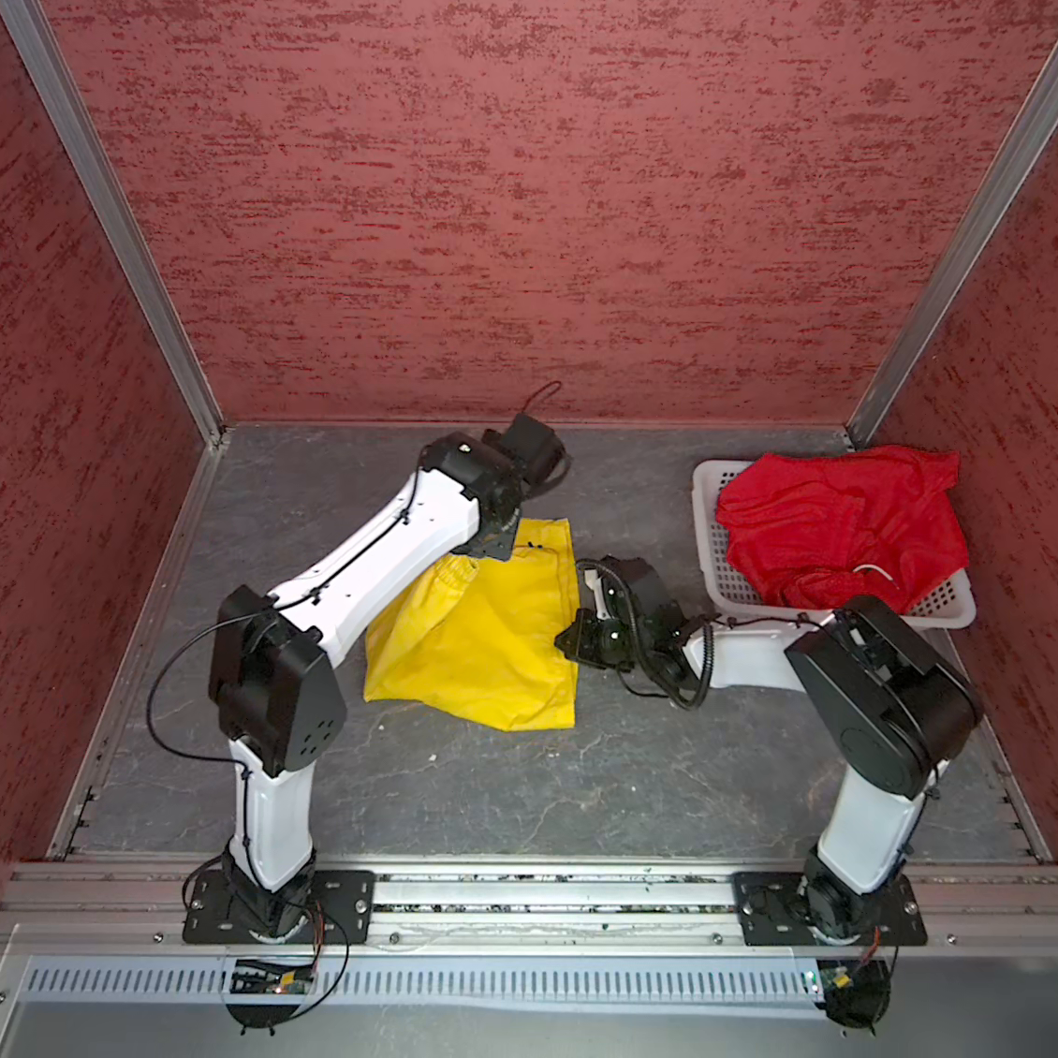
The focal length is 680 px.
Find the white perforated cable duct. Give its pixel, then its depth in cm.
(48, 985), 70.9 cm
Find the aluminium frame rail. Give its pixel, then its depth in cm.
(41, 907), 76.3 cm
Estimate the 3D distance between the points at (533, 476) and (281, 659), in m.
0.309
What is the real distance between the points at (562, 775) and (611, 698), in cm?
12.5
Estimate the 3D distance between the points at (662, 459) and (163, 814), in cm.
90.7
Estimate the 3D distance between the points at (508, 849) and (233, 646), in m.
0.478
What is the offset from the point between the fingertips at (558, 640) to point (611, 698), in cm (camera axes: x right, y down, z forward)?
6.9, 6.8, -4.7
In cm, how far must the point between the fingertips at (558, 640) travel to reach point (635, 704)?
13.5
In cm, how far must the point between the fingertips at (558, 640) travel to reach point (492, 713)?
14.2
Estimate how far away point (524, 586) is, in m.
1.009
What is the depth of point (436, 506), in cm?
56.3
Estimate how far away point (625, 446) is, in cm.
122.3
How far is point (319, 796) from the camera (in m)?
0.834
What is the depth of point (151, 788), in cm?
83.4
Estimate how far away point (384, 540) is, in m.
0.539
